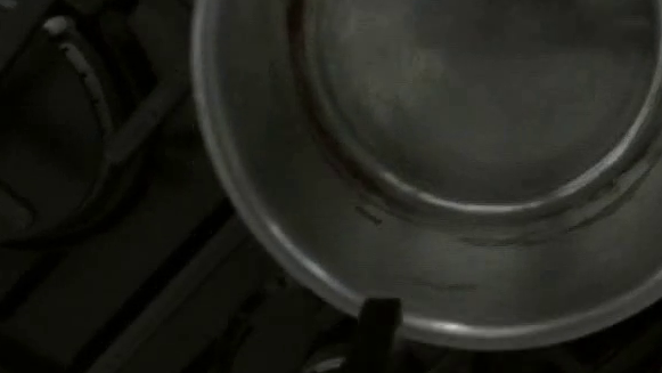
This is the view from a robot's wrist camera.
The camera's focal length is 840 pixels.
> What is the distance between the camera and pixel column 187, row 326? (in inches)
About 15.1 in.
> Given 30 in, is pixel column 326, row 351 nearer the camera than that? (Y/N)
Y.
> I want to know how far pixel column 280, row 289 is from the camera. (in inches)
About 14.4 in.
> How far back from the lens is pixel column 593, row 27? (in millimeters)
About 266 mm.
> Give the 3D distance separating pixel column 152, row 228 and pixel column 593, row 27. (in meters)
About 0.206 m.
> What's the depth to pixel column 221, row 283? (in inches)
About 14.5 in.
